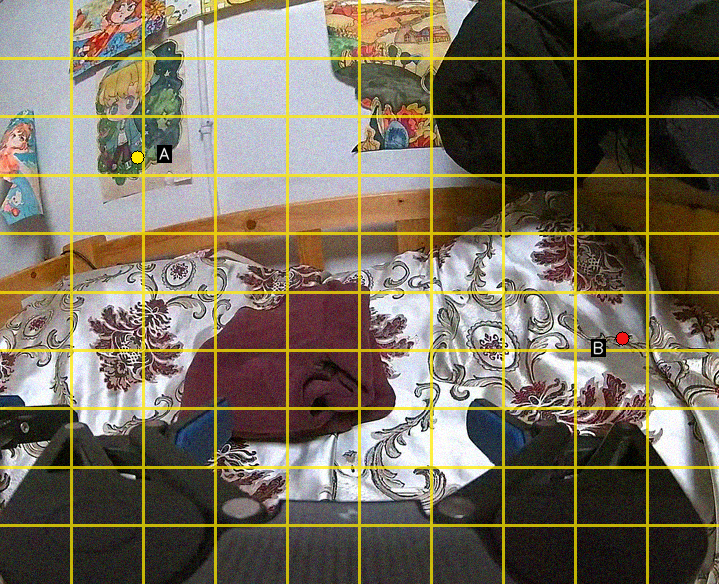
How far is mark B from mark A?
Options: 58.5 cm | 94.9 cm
94.9 cm
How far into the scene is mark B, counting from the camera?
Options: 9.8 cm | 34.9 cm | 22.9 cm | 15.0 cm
34.9 cm
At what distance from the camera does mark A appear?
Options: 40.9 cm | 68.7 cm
68.7 cm
